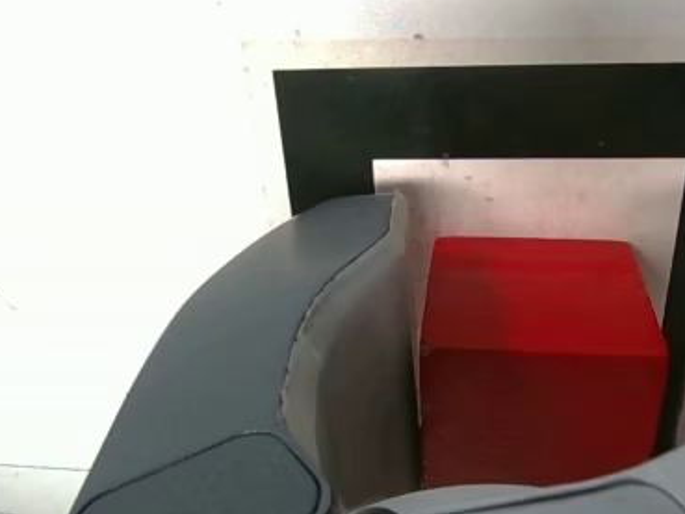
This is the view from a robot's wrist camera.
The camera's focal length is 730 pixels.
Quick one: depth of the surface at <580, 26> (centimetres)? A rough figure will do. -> 13 cm
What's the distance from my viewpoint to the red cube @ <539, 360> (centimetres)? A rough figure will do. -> 12 cm
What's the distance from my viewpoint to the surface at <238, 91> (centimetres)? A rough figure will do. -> 14 cm
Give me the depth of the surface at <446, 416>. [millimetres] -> 123 mm
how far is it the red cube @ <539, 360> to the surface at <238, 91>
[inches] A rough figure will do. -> 3 in
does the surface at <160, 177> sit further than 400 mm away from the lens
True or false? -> false
